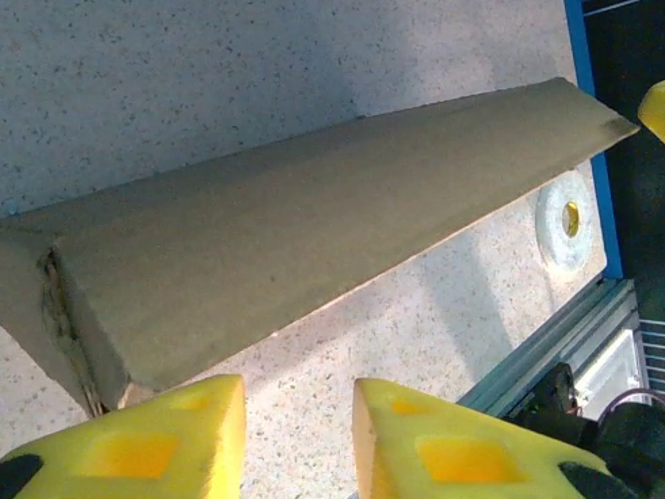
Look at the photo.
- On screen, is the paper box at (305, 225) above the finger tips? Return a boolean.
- True
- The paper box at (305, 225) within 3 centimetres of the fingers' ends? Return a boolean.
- False
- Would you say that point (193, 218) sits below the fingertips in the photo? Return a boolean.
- False
